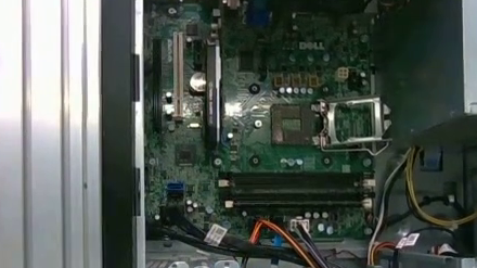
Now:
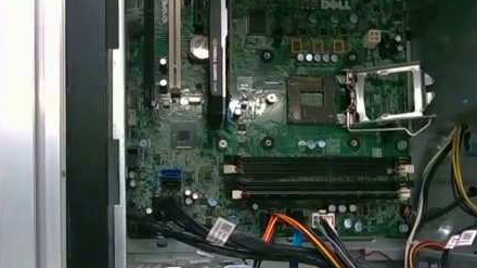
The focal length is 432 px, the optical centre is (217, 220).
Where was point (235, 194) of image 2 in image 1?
[228, 204]
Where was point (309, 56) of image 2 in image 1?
[289, 89]
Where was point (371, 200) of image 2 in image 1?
[340, 208]
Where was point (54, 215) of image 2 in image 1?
[78, 220]
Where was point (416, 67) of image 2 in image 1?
[377, 99]
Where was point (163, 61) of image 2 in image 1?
[168, 94]
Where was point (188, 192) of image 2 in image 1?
[189, 202]
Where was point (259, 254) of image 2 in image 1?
[247, 253]
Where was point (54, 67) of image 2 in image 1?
[78, 97]
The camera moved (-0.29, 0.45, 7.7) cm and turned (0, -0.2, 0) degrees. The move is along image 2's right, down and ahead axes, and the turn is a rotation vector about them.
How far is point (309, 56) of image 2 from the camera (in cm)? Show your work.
Match in image 1: (289, 89)
Lens distortion: small
Corrected for the turn = (289, 89) rotated by (0, 0.2, 0) degrees = (291, 89)
Shift in y = 89 − 56 = 33 px
Pixels from centre = 89 − 220 = -131 px
Depth = (focal length × move down − pixels from centre × move ahead) / shift = (432 × 0.45 − (-131) × 7.7) / 33 = (194.4 − (-1008.7)) / 33 = 1203.1 / 33 = 36.5 cm
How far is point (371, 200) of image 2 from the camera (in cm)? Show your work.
Match in image 1: (340, 208)
Lens distortion: small
Corrected for the turn = (340, 208) rotated by (0, 0.2, 0) degrees = (342, 208)
Shift in x = 342 − 371 = -29 px
Pixels from centre = 342 − 217 = 125 px
Depth = (focal length × move right − pixels from centre × move ahead) / shift = (432 × (-0.29) − 125 × 7.7) / (-29) = (-125.28 − 962.5) / (-29) = -1087.78 / (-29) = 37.5 cm
